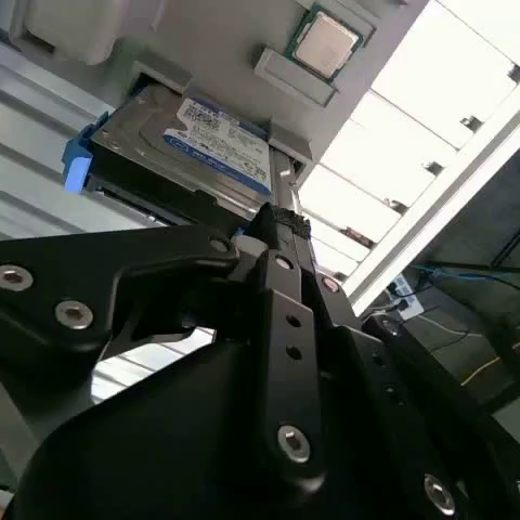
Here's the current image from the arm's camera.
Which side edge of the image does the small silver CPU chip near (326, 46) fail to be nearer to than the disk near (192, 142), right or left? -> Left.
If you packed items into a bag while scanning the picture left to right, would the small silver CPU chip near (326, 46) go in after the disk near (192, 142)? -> Yes.
